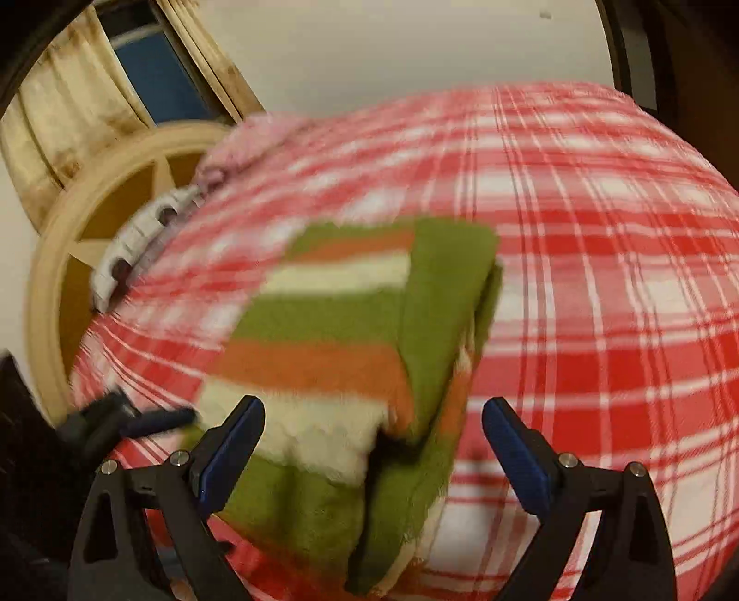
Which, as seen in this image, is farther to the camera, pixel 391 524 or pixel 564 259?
pixel 564 259

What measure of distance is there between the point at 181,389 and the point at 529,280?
37.0cm

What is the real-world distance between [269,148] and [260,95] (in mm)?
880

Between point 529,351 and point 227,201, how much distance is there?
84.1 centimetres

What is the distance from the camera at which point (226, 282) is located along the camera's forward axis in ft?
1.25

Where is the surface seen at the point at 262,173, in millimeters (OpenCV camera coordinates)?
(-341, -448, 750)

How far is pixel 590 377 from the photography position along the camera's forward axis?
0.13 m

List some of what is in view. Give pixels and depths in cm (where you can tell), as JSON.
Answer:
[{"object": "pink pillow", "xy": [258, 143], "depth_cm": 95.4}, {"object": "white patterned cushion", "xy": [138, 240], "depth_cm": 69.9}, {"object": "round cream headboard", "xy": [60, 240]}]

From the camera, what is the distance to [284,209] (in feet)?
1.52

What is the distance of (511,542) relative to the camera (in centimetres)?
9.6

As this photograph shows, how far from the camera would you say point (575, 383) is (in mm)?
136

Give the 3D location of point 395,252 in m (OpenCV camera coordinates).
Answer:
(0.018, -0.052, 0.220)

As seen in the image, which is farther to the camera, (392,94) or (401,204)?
(392,94)

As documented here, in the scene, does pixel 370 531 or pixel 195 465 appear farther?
pixel 370 531

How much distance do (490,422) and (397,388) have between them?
5.7 centimetres

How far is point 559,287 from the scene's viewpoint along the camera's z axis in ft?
0.59

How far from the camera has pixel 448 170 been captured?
0.33m

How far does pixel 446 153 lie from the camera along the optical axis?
1.225 feet
